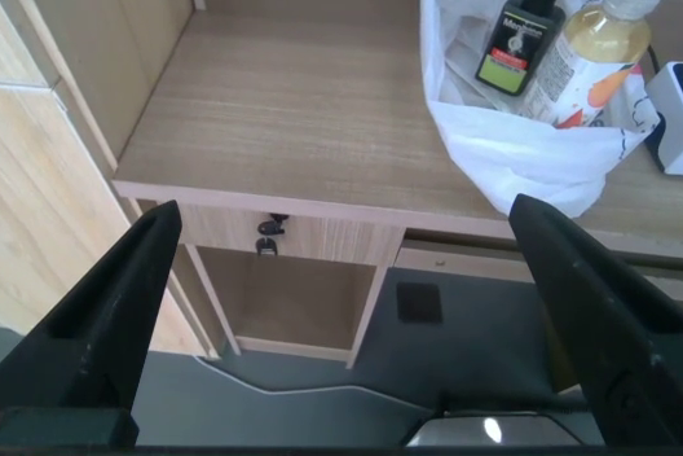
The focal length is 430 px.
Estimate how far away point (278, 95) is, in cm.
52.2
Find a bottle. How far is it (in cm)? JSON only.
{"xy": [602, 43], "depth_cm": 36.7}
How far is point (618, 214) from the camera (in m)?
0.44
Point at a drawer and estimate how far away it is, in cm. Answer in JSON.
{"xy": [327, 240], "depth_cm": 52.0}
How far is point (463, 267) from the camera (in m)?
0.54
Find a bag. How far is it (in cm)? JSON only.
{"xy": [520, 157], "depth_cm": 38.9}
